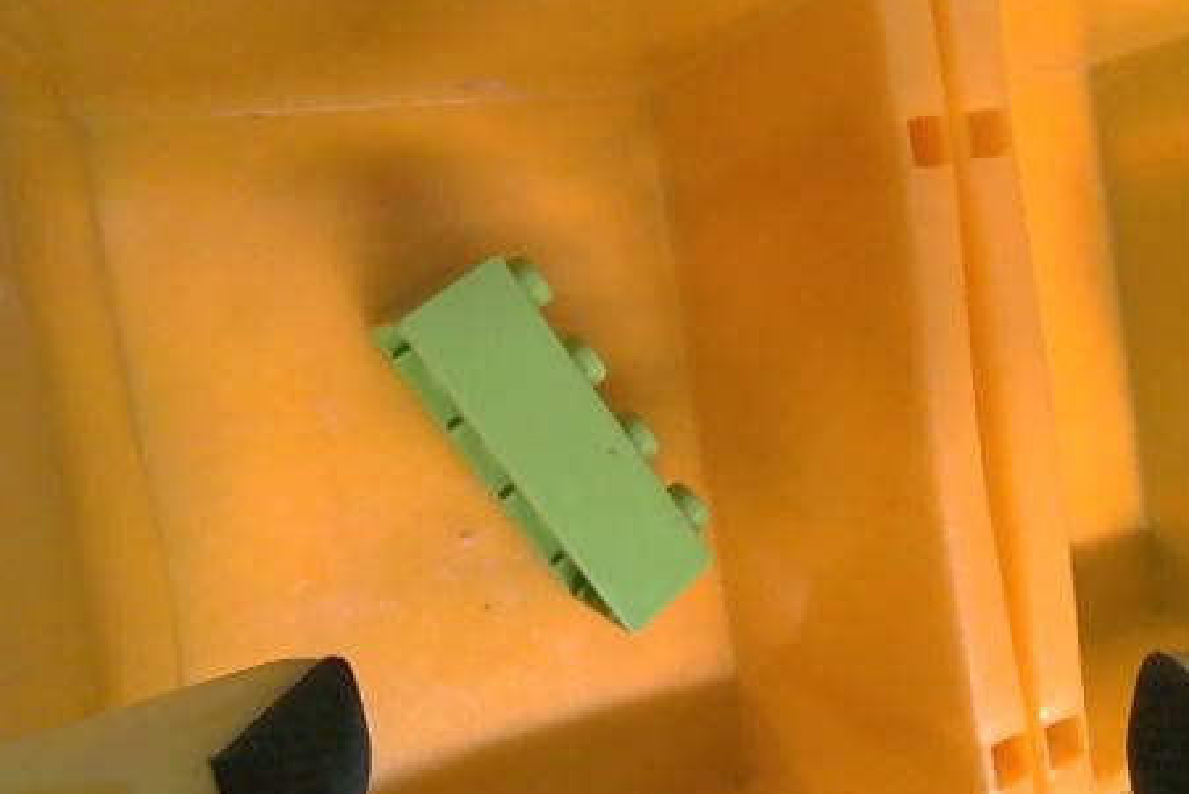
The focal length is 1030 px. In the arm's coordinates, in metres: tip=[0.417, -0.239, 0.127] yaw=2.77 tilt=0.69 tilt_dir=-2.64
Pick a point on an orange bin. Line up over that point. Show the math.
Orange bin: pixel (209, 114)
Spot straight below the gripper: (471, 551)
Error right in the image ≈ -0.044 m
Error up in the image ≈ 0.075 m
Image right, in the arm's axes = (cos(yaw), sin(yaw)) = (cos(2.77), sin(2.77)) = (-0.932, 0.363)
Image up, in the arm's axes = (-sin(yaw), cos(yaw)) = (-0.363, -0.932)
Move = error right × image right + error up × image up = -0.044 × (-0.932, 0.363) + 0.075 × (-0.363, -0.932) = (0.014, -0.086) m
Target = tip + move = (0.417, -0.239) + (0.014, -0.086) = (0.431, -0.325) m
Length of the move = √(0.014² + (-0.086)²) = 0.087 m
Lined up before the move (within 0.02 m)? 0.087 ≥ 0.02, so no
